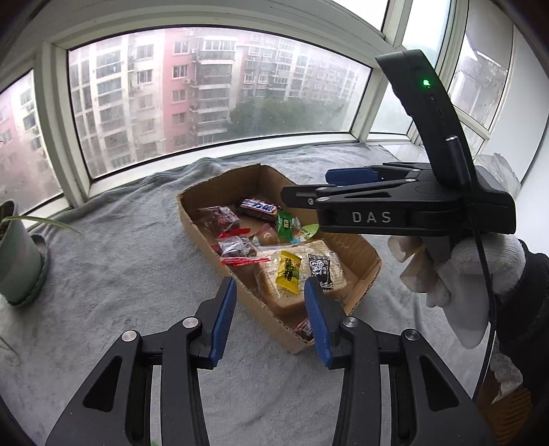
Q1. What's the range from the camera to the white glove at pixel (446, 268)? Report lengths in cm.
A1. 10.9 centimetres

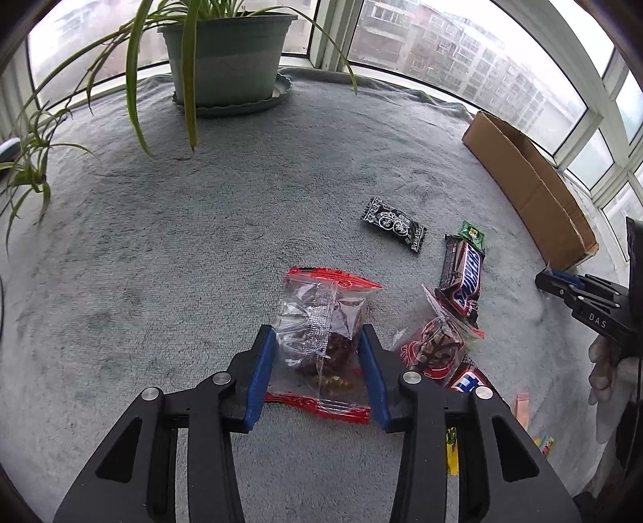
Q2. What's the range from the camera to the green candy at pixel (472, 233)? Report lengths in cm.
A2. 18.4 centimetres

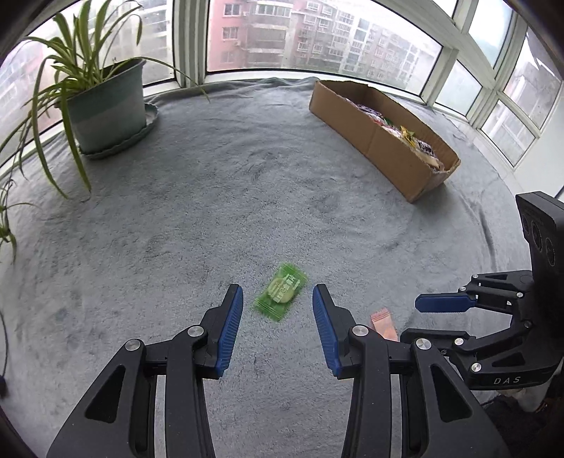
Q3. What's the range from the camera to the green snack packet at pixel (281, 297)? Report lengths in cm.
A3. 17.1 centimetres

